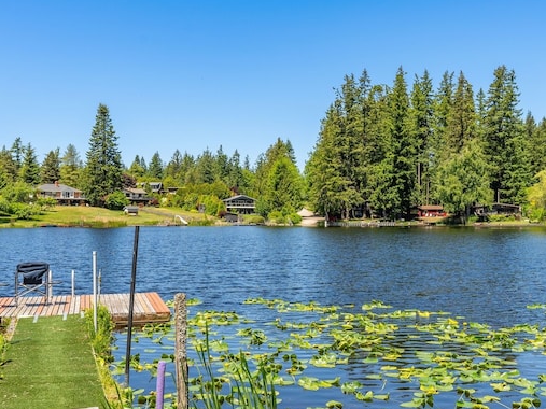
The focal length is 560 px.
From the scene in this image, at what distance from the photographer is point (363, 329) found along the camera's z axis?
16.6 m

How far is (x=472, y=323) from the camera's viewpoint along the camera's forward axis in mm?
17248

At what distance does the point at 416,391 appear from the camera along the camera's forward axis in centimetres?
1082

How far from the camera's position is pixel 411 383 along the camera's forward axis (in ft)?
37.0

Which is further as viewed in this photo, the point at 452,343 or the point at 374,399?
the point at 452,343

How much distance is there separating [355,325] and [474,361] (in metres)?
4.86

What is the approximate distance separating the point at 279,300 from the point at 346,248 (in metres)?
27.1

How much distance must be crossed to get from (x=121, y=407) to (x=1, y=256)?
35.9 m

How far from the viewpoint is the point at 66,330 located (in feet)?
45.1

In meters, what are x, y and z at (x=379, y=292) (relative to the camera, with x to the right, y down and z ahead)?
(4.70, 3.88, 24.66)

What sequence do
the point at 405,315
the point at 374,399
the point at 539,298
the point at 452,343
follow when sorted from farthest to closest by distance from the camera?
the point at 539,298 → the point at 405,315 → the point at 452,343 → the point at 374,399

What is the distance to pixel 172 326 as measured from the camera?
1679 cm

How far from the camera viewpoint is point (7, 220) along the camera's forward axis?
79.3 m

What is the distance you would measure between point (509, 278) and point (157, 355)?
21.7m

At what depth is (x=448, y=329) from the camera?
16265 millimetres

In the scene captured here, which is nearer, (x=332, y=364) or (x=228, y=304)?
(x=332, y=364)

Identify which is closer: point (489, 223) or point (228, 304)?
point (228, 304)

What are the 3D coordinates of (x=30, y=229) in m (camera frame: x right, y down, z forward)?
(-31.82, 3.34, 73.52)

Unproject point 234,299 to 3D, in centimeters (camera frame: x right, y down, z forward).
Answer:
(-159, 391, 2290)

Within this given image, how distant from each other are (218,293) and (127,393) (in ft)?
49.3

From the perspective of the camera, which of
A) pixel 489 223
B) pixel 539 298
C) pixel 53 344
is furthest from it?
pixel 489 223

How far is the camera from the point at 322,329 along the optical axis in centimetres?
1647

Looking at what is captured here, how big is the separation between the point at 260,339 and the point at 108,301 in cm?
666
